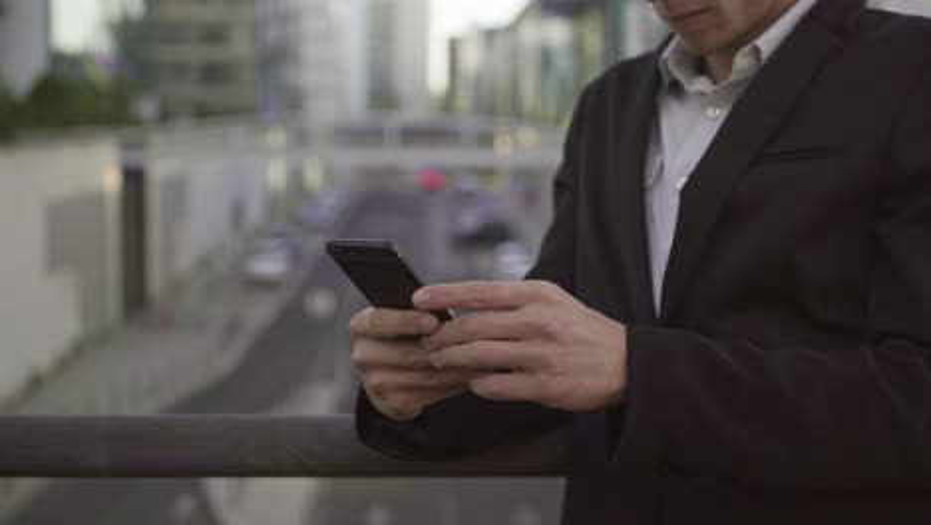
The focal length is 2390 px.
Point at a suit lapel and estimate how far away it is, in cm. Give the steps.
Location: (743, 148)
Opposite edges: (663, 315), (830, 0)
Apparent size = √((830 − 663)² + (315 − 0)²) = 357 px
True size ≈ 29.7 cm
Depth = focal length × true size / apparent size = 2390 × 29.7 / 357 = 198.8 cm
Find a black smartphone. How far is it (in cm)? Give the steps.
Location: (378, 273)
Opposite edges: (329, 241), (450, 319)
Apparent size = √((450 − 329)² + (319 − 241)²) = 144 px
True size ≈ 11.4 cm
Depth = focal length × true size / apparent size = 2390 × 11.4 / 144 = 189.2 cm
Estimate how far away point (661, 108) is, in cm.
218.3
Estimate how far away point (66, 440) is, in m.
2.287
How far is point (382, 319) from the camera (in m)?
1.966
